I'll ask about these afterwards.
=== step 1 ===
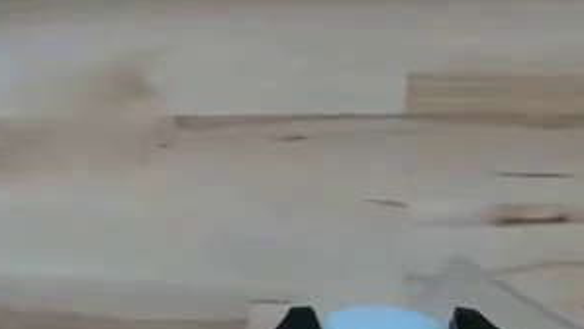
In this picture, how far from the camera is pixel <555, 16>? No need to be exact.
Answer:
12 inches
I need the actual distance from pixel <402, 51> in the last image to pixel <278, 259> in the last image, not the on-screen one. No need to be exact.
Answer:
5 inches
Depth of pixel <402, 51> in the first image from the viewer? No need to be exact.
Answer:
12 inches
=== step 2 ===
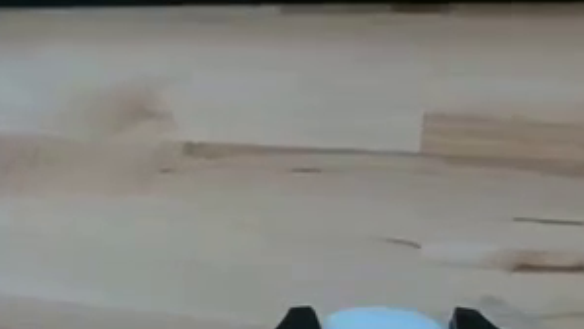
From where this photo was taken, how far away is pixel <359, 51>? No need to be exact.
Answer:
13 inches
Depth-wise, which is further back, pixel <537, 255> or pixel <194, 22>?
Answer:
Pixel <194, 22>
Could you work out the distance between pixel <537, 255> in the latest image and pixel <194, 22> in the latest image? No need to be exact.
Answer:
9 inches
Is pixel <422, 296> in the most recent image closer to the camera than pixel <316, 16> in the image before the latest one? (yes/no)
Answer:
Yes
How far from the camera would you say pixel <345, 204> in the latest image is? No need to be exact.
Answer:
11 inches
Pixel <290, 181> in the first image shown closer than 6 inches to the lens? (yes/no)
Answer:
No
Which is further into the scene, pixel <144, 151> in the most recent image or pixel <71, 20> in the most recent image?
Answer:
Pixel <71, 20> in the most recent image
